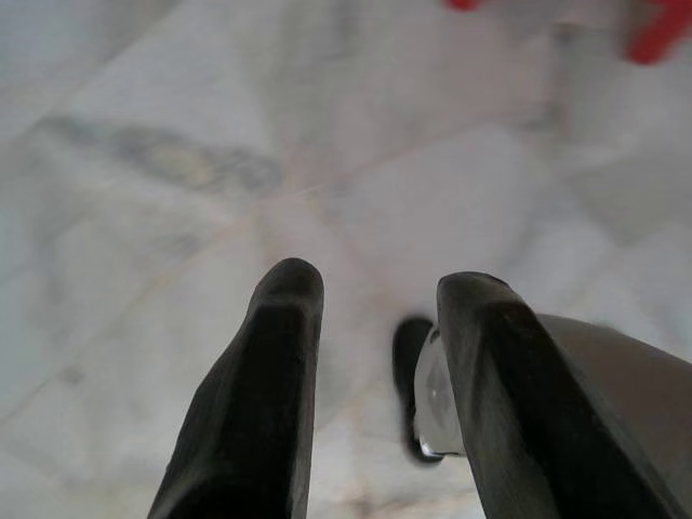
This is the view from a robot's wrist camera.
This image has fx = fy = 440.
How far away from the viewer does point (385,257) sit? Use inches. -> 24.7 inches
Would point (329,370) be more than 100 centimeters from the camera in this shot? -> no
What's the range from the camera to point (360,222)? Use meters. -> 0.631 meters
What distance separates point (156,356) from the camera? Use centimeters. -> 62.4 centimeters
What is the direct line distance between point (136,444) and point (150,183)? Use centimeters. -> 37.4 centimeters
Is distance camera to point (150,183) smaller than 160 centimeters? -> yes
